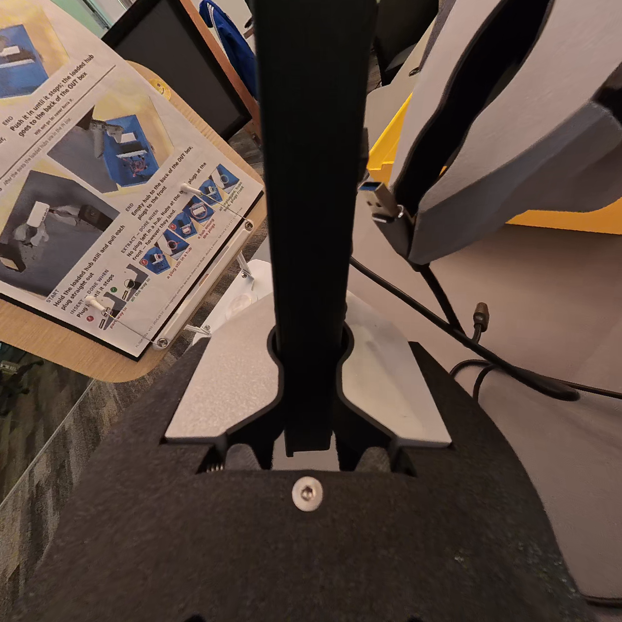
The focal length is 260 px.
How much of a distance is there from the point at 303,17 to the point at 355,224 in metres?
0.44

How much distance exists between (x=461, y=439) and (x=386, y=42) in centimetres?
139.6

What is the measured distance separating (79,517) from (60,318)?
1.118ft

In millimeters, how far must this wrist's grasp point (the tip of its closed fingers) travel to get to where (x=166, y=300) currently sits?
264

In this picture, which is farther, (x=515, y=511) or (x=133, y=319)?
(x=133, y=319)

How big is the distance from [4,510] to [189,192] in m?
3.38

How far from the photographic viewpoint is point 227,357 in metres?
0.09

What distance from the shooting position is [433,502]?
0.05 meters

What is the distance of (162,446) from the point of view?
0.06 m

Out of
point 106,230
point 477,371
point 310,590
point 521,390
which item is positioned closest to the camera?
point 310,590

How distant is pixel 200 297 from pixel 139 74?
0.27 metres

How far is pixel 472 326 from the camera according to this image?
0.939ft

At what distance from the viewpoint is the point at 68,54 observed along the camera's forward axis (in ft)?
0.91

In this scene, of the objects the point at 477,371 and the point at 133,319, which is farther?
the point at 133,319

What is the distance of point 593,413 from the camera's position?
20.9 centimetres

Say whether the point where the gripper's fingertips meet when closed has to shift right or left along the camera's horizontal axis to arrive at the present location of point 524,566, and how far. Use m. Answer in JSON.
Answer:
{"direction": "right", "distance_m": 0.036}

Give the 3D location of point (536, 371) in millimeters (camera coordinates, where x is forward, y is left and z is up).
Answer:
(240, -207, -55)

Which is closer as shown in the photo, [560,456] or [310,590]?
[310,590]

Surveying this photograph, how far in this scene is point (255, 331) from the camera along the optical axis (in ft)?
0.32

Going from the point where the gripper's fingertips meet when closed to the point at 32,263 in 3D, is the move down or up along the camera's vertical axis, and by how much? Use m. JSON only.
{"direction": "up", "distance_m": 0.041}

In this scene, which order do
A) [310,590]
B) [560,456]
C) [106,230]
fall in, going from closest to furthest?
[310,590] → [560,456] → [106,230]

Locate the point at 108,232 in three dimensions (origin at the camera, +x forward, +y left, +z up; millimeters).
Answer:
(304, 236, 92)

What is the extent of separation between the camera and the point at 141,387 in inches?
74.61

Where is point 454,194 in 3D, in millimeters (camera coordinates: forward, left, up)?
(75, -41, 34)

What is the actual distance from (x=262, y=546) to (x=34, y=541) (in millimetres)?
2823

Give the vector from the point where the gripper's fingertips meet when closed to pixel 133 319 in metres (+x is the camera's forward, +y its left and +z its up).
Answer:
(0.177, 0.217, -0.019)

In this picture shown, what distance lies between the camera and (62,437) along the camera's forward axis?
2.17 m
